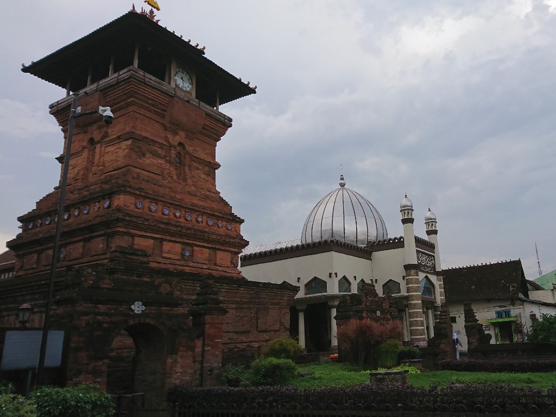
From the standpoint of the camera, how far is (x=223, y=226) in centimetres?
2111

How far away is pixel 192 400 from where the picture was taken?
1071 centimetres

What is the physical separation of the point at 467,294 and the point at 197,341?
31.4m

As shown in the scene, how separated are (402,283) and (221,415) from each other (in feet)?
85.7

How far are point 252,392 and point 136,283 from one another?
171 inches

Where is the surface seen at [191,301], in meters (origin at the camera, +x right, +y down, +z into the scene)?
(-2.57, 2.77, 14.12)

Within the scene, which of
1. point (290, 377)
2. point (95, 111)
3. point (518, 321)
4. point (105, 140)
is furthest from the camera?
point (518, 321)

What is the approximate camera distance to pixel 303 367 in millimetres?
17422

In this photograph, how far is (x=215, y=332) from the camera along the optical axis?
1334cm

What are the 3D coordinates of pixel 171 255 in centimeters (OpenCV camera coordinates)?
(-416, 184, 1850)

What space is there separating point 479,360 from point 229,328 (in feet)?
33.5

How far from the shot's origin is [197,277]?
57.3ft

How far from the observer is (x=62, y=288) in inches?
462

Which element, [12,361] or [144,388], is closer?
[12,361]

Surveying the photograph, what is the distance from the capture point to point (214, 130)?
904 inches

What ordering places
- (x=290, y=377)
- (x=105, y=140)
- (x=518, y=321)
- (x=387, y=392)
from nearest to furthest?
(x=387, y=392), (x=290, y=377), (x=105, y=140), (x=518, y=321)

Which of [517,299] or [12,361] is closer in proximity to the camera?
[12,361]

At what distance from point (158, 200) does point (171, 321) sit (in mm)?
7182

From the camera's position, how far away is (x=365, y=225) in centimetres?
3678

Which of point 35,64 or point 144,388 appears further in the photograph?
point 35,64

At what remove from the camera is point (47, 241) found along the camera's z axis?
19.1 m

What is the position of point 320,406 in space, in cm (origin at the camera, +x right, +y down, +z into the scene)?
(77, 364, 866)

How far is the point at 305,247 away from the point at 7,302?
64.4 feet
